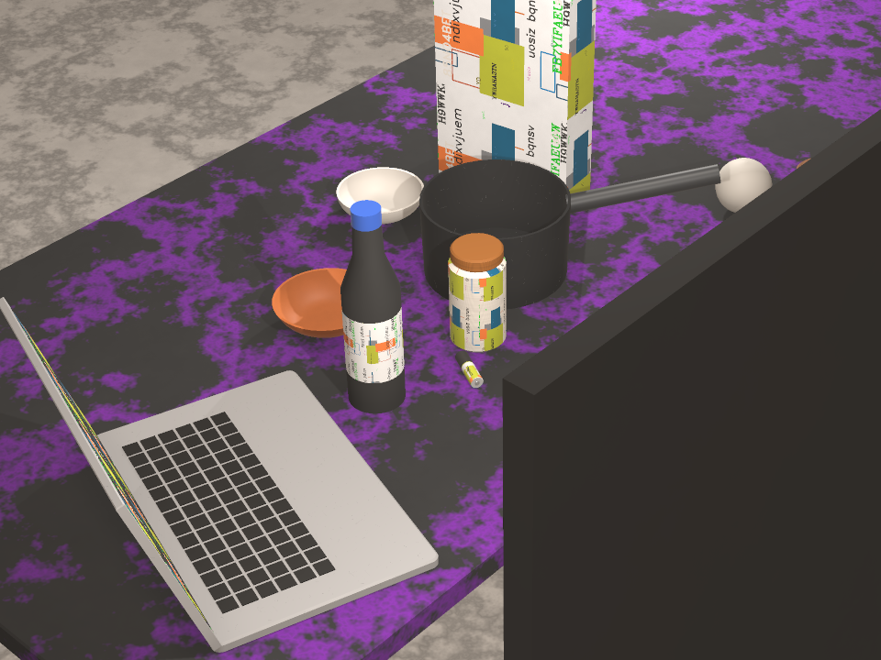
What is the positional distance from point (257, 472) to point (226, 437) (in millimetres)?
65

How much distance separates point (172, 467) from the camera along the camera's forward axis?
65.34 inches

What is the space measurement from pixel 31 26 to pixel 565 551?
11.337 feet

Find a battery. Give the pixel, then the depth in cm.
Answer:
[469,369], 177.2 cm

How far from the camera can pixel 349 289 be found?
1.66 metres

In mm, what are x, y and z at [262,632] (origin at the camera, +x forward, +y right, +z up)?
(1486, -156, -266)

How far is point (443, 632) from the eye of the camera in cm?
244.0

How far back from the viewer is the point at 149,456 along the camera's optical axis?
1.67 metres

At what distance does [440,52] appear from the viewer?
2016mm

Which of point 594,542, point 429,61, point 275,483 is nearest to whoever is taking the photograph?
point 594,542

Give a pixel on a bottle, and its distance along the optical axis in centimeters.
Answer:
(372, 317), 166.6 centimeters

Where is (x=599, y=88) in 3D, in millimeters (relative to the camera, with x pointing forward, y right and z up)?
(2289, 216, 328)

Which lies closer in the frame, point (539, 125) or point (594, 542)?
point (594, 542)

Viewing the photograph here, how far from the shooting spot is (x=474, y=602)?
248.6 cm

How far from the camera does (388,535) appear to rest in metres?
1.57

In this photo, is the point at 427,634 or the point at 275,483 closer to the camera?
the point at 275,483

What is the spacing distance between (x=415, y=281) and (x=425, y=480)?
1.125 ft

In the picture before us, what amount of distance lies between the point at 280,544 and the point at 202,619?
0.478 ft

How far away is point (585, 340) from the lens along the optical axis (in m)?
0.84
